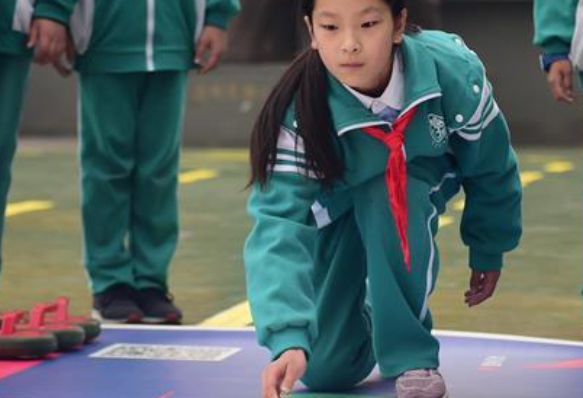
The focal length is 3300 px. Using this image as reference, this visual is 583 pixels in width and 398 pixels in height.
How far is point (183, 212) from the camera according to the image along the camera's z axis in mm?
13811

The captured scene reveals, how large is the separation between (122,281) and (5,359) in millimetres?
1459

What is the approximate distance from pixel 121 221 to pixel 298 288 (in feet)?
9.44

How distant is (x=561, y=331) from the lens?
8.48 metres

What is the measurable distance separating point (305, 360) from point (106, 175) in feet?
10.1

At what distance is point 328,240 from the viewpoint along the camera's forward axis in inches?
264

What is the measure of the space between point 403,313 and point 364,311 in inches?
11.2

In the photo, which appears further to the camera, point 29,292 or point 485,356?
point 29,292

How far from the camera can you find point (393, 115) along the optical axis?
21.0ft

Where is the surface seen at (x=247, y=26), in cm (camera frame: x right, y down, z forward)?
(-28, -109, 2099)

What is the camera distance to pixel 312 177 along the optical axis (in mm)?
6355

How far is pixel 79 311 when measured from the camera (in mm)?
9122

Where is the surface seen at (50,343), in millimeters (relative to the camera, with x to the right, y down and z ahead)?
(-538, 321, 7381)

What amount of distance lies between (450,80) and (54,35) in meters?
2.29

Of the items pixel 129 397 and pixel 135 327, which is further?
pixel 135 327

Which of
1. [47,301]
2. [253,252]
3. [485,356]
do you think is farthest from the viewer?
[47,301]

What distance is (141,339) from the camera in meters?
7.96

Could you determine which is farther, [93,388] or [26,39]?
[26,39]

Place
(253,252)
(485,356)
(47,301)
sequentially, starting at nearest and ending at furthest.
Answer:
(253,252) → (485,356) → (47,301)

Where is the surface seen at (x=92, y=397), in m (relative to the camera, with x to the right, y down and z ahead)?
(-0.39, 0.39, 6.54)

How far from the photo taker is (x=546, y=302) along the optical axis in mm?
9411

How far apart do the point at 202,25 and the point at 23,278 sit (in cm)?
149

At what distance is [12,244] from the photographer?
38.6 feet
